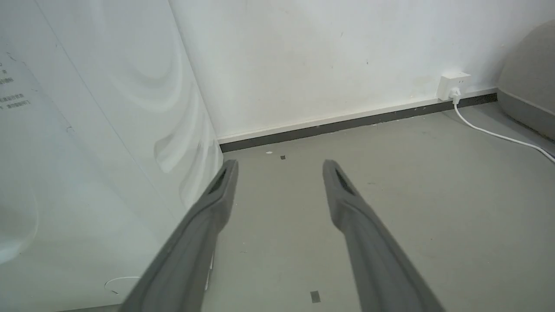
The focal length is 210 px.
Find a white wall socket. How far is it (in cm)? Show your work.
Location: (455, 79)
Edges: (439, 86), (468, 86)
Apparent span = 468 - 439 = 29 px
Physical span ~ 10.2 cm
Distance from the camera = focal length * physical span / apparent span = 210 * 10.2 / 29 = 73.9 cm
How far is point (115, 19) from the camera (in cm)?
29.3
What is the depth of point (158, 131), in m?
0.363
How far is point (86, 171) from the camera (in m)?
0.221
